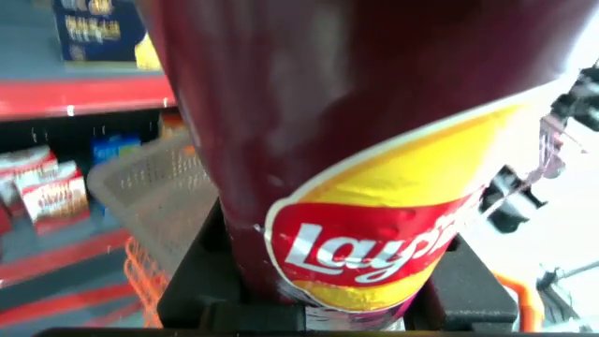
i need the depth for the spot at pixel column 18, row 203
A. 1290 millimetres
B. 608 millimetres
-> B
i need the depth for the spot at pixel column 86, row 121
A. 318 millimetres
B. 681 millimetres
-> B
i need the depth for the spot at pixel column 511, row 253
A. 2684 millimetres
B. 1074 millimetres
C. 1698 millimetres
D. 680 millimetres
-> C
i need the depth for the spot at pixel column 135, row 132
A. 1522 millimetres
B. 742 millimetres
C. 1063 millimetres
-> B
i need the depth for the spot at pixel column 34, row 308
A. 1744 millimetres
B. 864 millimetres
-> B
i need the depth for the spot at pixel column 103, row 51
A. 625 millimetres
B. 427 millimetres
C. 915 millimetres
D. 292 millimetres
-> B
